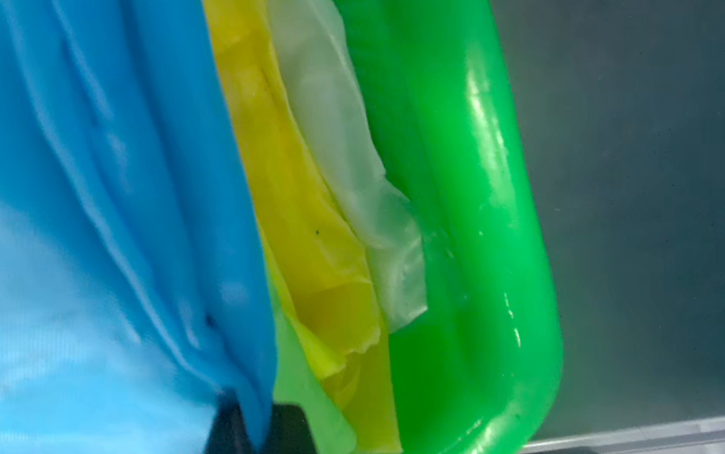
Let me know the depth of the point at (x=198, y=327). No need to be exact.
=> 3 in
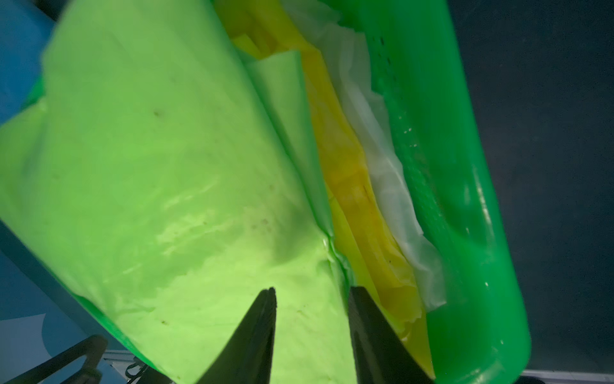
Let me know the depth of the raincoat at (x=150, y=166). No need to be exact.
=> 4 in
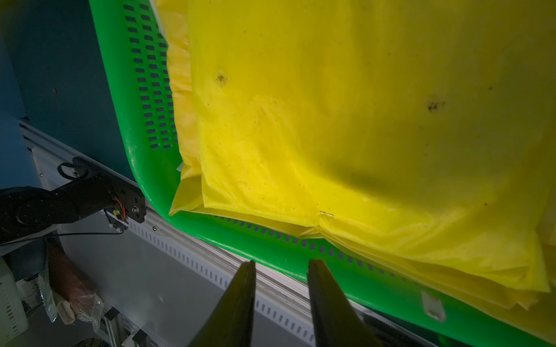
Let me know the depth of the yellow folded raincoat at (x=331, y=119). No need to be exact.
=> 4 in
